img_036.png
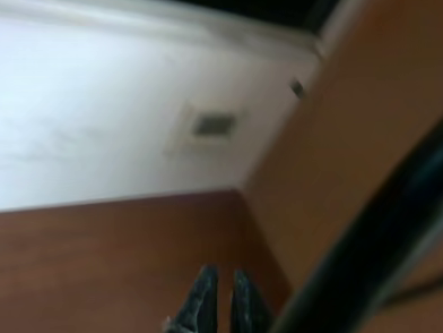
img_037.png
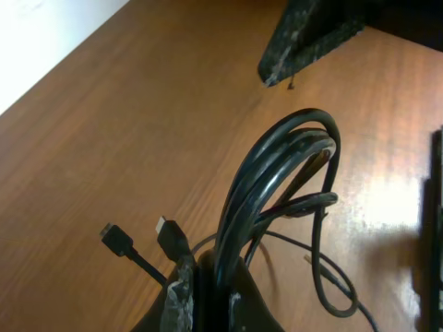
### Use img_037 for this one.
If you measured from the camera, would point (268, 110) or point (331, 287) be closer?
point (331, 287)

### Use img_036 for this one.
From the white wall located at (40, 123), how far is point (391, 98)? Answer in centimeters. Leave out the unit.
53.3

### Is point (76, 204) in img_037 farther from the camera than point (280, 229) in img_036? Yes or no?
no

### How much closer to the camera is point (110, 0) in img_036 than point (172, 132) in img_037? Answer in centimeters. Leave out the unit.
7.5

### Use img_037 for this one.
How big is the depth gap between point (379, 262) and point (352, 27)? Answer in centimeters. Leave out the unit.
25.1

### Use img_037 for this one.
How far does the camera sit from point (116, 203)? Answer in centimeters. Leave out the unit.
45.4

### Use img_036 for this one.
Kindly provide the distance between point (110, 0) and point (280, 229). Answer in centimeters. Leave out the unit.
55.4

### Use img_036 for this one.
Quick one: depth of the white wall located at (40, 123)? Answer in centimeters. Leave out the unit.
51.6

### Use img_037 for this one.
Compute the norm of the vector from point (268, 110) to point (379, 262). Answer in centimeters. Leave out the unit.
31.1

